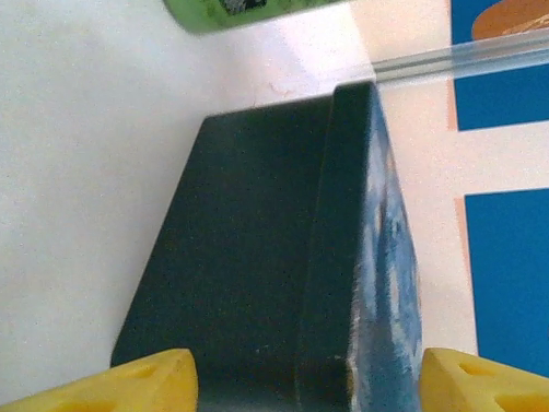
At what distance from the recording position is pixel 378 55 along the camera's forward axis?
735 millimetres

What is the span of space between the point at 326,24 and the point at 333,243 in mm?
355

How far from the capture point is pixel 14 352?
103 millimetres

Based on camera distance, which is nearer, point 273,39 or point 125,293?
point 125,293

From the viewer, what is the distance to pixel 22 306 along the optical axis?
10.6cm

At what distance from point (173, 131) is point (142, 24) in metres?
0.04

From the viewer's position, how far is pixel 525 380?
7.1 cm

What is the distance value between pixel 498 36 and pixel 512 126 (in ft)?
0.49

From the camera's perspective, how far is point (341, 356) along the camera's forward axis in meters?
0.10

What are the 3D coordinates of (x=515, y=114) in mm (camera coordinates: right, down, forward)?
(399, -152, 686)

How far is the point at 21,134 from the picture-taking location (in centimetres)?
11.0

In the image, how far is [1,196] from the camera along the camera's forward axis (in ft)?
0.34

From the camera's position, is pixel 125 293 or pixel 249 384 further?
pixel 125 293

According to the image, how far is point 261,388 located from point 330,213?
0.05 metres

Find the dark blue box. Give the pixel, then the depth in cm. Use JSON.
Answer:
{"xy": [268, 267], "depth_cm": 12.9}

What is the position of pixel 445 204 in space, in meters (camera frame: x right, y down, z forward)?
(0.287, -0.002, 0.704)

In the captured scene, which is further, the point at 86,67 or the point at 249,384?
the point at 86,67

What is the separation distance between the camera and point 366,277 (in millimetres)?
123
